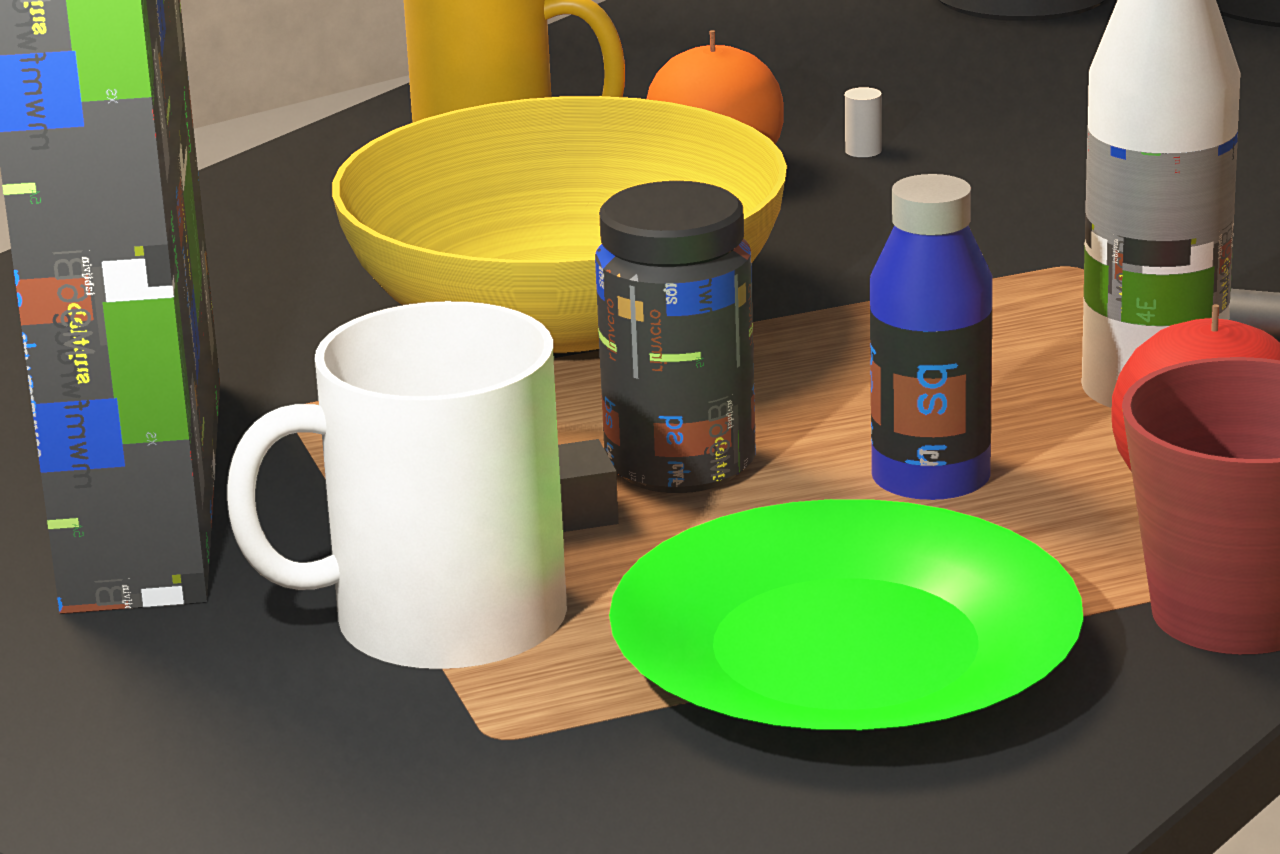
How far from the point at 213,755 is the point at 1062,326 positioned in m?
0.472

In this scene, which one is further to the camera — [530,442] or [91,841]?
[530,442]

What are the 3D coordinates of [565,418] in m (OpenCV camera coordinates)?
(-0.031, -0.004, 1.342)

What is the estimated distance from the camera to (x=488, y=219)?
149.1 cm

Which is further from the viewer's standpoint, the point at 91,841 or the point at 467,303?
the point at 467,303

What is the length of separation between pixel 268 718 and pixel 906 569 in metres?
0.244

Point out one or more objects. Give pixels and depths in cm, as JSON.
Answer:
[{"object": "jar", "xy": [676, 336], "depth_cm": 124.0}, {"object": "cap", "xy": [863, 122], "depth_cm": 159.3}]

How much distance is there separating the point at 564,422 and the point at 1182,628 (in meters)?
0.303

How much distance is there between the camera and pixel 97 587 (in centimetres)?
120.2

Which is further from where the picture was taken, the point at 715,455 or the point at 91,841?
the point at 715,455

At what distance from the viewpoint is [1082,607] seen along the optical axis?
3.874ft

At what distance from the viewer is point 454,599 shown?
114.6 centimetres

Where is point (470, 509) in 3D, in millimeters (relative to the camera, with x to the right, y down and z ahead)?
(-60, 29, 1132)

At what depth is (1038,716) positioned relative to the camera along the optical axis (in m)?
1.113

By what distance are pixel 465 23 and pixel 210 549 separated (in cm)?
36.4

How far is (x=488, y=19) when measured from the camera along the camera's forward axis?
1511 mm

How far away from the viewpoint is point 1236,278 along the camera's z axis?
144.8cm

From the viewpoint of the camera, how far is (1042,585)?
3.822ft
